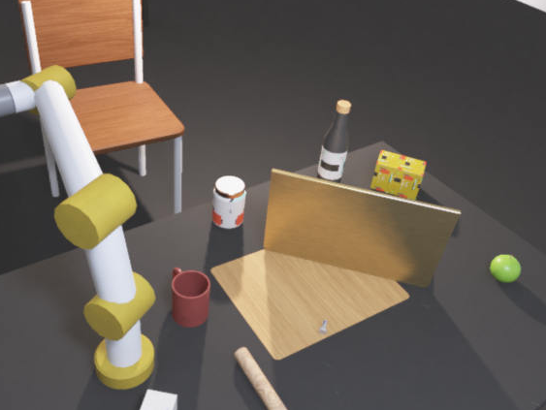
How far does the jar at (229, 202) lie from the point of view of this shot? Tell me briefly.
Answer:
The estimated depth of the jar at (229, 202) from the camera is 1224 mm.
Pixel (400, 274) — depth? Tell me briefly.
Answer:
The camera sees pixel (400, 274) at a depth of 1187 mm.
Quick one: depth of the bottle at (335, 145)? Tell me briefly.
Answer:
The camera is separated from the bottle at (335, 145) by 1336 mm.
